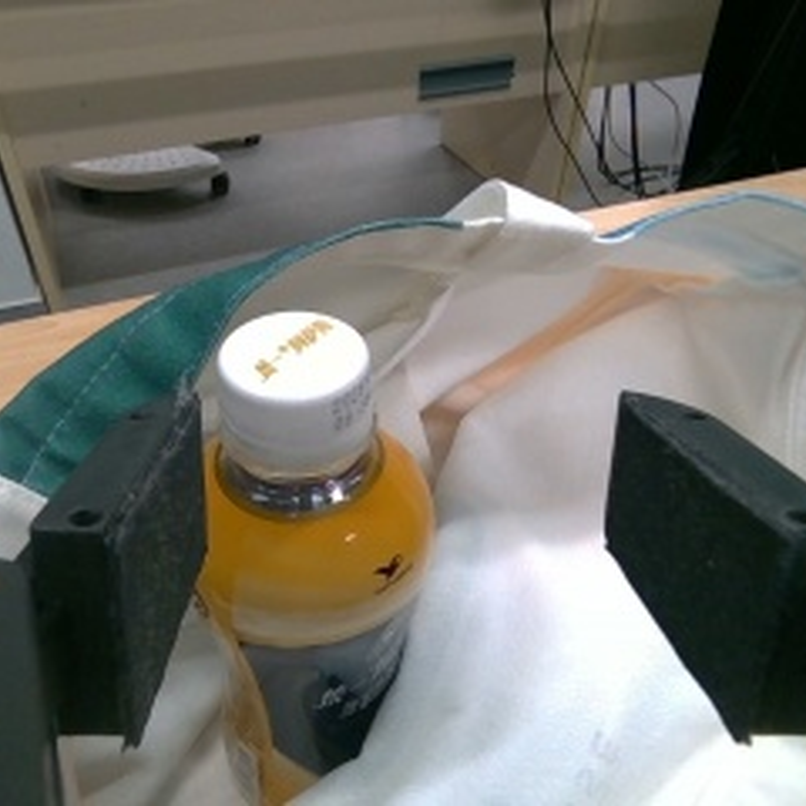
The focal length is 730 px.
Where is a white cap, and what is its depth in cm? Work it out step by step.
Position in the image: (293, 364)
Opposite edges: (297, 314), (297, 475)
Size in pixels = 475 - 314 = 161 px
Real size ~ 3.1 cm
Distance = focal length * real size / size in pixels = 730 * 3.1 / 161 = 14.1 cm
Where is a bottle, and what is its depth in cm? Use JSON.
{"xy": [314, 485], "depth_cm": 14.4}
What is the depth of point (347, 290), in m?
0.199
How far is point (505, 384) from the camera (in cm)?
29.0
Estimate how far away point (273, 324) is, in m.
0.143
